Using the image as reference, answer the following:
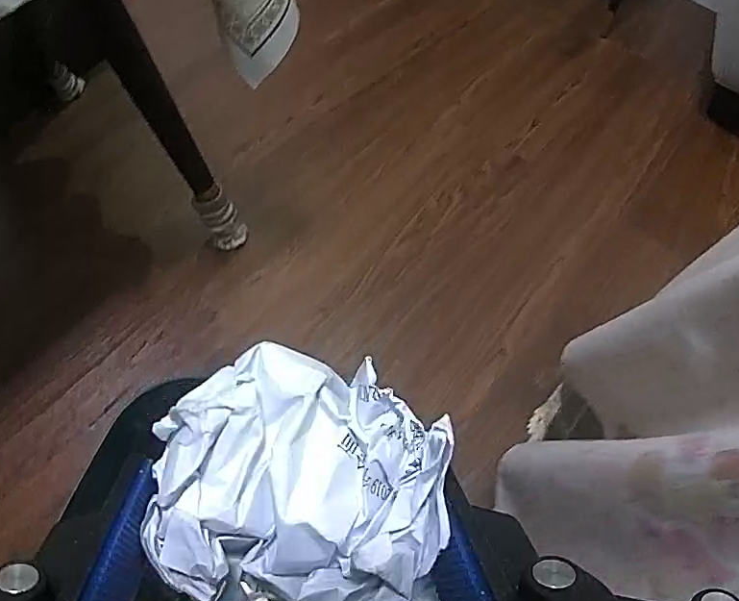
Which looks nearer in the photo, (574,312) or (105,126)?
(574,312)

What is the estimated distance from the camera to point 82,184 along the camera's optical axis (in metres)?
0.84

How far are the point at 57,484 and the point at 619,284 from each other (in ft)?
2.42

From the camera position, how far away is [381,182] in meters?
0.83

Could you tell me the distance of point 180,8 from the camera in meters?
1.17

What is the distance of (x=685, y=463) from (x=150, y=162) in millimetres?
885

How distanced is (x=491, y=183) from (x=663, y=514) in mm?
742

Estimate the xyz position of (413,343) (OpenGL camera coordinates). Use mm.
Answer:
(52, -50, -689)

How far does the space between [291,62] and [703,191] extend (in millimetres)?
750

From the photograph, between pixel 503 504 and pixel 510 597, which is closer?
pixel 510 597

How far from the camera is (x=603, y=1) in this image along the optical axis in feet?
3.92

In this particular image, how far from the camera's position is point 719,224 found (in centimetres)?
80.6

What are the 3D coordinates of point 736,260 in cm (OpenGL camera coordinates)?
(11.5, 1.3, -15.8)

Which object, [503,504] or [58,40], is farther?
[58,40]

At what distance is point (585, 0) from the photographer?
1191mm

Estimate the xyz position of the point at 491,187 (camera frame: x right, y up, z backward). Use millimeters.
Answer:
(178, 160, -831)

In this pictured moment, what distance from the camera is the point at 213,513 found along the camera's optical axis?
0.293ft

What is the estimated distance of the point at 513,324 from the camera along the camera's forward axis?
2.310 feet

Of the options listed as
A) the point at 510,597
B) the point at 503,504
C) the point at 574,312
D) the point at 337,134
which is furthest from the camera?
the point at 337,134

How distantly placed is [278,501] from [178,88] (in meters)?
1.03

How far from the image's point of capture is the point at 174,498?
94 millimetres

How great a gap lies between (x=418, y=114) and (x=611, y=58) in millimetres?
471

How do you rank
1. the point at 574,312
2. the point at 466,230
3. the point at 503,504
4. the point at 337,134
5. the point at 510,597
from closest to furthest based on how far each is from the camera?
the point at 510,597
the point at 503,504
the point at 574,312
the point at 466,230
the point at 337,134
